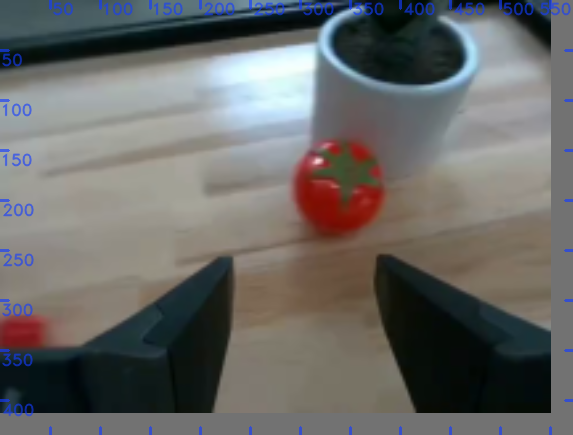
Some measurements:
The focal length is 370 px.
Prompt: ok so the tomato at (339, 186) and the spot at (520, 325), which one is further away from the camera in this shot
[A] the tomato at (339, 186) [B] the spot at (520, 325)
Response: A

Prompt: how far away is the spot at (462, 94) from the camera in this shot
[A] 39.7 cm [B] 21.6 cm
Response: B

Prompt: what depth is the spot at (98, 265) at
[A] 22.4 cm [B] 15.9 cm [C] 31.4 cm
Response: A

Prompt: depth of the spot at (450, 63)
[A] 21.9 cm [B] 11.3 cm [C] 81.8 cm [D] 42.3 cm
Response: A

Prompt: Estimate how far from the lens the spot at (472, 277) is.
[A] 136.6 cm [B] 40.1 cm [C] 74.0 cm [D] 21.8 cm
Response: D

